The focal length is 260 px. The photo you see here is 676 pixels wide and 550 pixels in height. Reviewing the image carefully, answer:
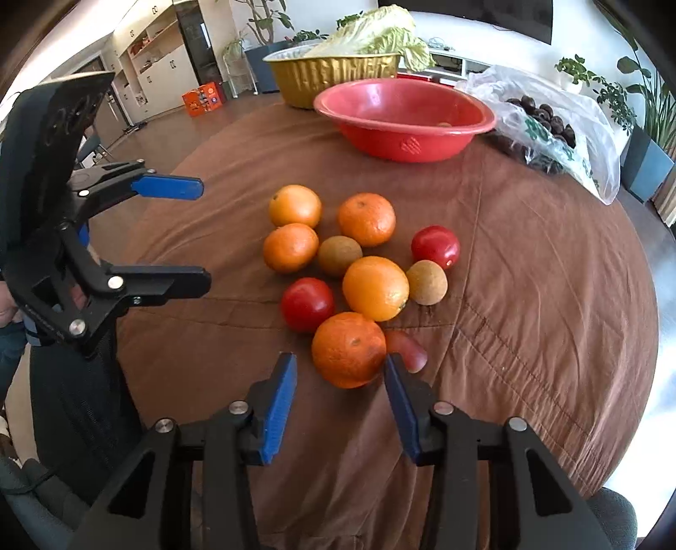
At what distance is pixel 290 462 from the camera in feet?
0.375

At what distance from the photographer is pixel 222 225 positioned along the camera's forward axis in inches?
8.41

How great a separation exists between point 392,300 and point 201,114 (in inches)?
122.96

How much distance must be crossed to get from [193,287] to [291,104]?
1.310 ft

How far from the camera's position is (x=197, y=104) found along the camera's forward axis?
1908mm

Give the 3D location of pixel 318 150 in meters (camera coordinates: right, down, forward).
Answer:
(-0.023, -0.161, 0.259)

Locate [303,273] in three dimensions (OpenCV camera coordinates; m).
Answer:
(-0.024, -0.014, 0.174)

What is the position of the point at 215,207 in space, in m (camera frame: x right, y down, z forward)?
(-0.124, -0.086, 0.230)

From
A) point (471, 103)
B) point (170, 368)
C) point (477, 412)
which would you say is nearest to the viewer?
point (477, 412)

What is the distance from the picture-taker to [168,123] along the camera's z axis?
2.224 metres

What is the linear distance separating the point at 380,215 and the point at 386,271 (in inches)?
1.74

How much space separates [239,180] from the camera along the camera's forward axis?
0.818ft

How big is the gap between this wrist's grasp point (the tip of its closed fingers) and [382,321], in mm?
38

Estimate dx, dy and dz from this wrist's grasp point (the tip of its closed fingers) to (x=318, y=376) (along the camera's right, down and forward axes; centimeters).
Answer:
(-1.2, 0.9, 0.9)

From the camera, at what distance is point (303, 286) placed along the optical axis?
0.457ft

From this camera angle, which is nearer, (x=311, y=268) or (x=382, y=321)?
(x=382, y=321)

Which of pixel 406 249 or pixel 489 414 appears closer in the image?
pixel 489 414

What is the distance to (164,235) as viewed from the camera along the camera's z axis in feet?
0.730

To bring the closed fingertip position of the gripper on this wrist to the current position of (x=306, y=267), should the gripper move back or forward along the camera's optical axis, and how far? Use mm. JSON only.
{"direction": "forward", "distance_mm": 46}

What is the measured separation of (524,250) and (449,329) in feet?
0.339

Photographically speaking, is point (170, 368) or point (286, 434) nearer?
point (286, 434)

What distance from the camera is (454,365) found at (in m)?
0.131

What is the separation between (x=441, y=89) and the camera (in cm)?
23.9

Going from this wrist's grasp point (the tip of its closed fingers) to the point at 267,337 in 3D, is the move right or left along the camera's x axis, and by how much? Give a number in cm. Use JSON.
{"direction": "left", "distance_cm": 4.5}

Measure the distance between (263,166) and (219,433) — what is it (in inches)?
10.73

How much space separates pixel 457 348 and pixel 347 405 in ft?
0.227

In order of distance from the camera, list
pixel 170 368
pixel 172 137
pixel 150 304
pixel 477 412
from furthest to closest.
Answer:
pixel 172 137
pixel 170 368
pixel 477 412
pixel 150 304
